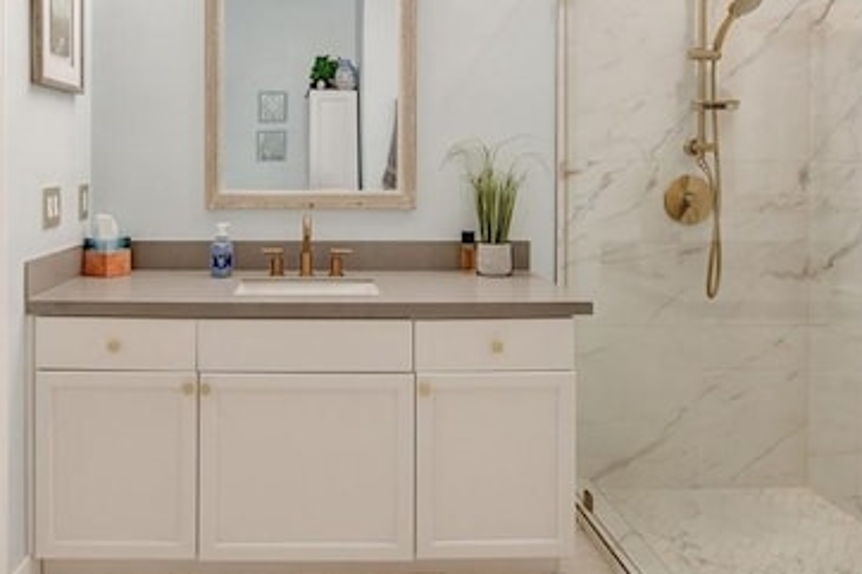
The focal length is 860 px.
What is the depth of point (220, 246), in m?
2.701
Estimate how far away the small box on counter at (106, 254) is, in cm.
262.5
